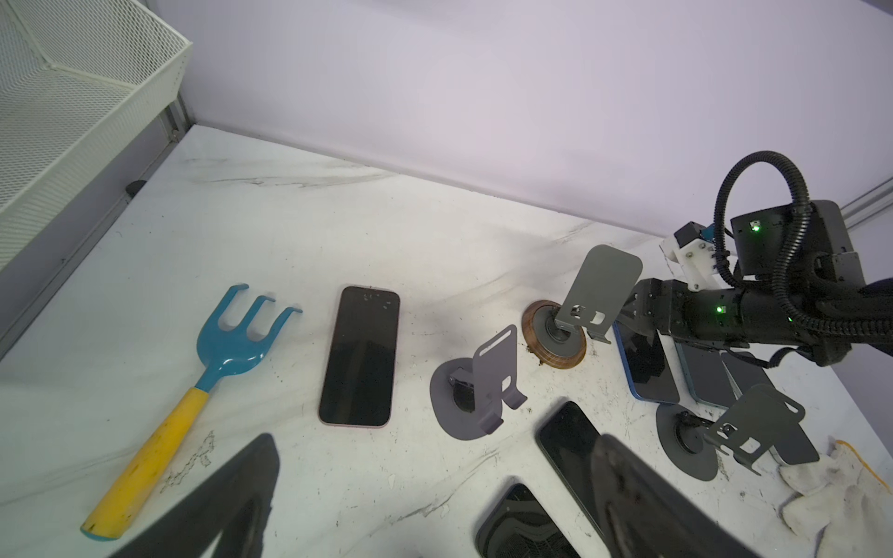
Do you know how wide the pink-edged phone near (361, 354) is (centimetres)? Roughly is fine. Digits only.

7

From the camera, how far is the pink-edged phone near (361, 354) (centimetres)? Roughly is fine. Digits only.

34

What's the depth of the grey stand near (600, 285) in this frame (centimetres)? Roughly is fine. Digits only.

36

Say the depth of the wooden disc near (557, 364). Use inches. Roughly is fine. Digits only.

16

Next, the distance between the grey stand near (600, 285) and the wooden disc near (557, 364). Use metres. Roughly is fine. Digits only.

0.11

